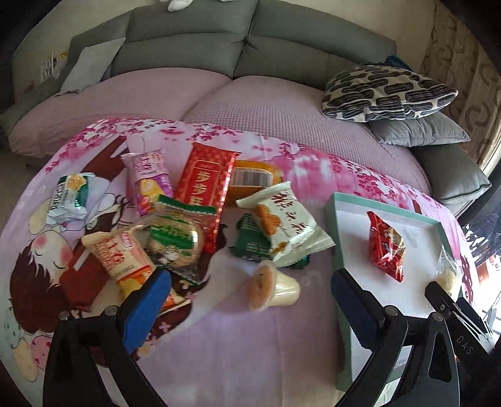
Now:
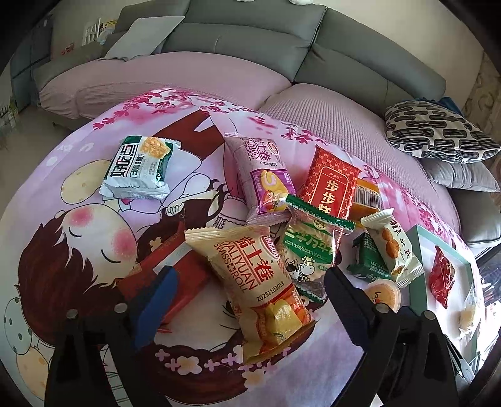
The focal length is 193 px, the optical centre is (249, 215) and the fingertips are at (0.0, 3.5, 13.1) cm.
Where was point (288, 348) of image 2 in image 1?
[168, 325]
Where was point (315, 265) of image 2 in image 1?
[179, 251]
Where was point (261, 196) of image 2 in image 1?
[139, 201]
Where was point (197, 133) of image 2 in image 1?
[111, 159]
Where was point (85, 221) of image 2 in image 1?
[43, 244]
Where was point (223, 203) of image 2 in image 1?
[123, 212]
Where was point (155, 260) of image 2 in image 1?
[74, 261]
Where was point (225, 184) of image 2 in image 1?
[125, 197]
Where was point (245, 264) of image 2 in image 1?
[107, 253]
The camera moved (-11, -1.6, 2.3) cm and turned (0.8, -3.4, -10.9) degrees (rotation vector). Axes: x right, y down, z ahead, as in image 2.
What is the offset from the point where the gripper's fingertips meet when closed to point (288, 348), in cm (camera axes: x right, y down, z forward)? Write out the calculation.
Match in image 1: (168, 325)
Lens distortion: too large to triangulate
Depth by eye ≈ 11.9 cm
Right of the camera ≈ 3.0 cm
Down from the camera ≈ 10.1 cm
From the fingertips = (right, down, depth) - fingertips = (3.0, 10.1, 11.9) - (0.0, 3.5, 13.1) = (3.0, 6.6, -1.2) cm
Between the fingers? no
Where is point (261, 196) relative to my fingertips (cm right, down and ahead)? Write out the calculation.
Match in image 1: (139, 201)
Lens distortion: too large to triangulate
Depth by eye ≈ 16.3 cm
Right of the camera = (x - centre x) * depth / focal length = (261 - 249) * 16.3 / 193 = 1.0 cm
Down from the camera = (y - centre y) * depth / focal length = (196 - 215) * 16.3 / 193 = -1.6 cm
From the fingertips = (right, down, depth) - fingertips = (1.0, -1.6, 16.3) - (0.0, 3.5, 13.1) = (1.0, -5.1, 3.2) cm
Between the fingers? no
